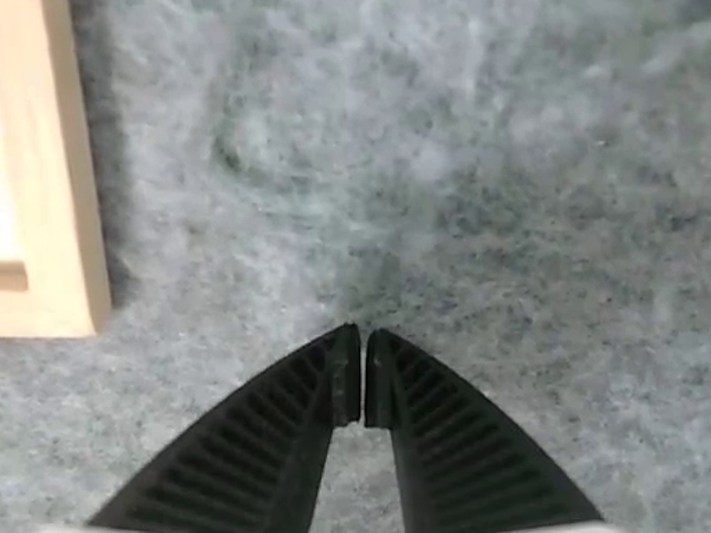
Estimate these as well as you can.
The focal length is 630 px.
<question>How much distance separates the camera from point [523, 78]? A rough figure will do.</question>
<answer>About 11 cm.</answer>
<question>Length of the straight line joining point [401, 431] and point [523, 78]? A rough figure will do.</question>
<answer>About 6 cm.</answer>
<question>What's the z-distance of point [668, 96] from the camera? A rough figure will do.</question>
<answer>About 11 cm.</answer>
